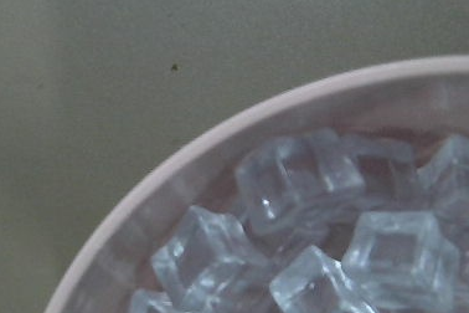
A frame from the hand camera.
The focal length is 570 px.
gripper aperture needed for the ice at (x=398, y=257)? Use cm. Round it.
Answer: 3 centimeters
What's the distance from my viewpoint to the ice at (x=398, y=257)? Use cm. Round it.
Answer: 16 centimeters
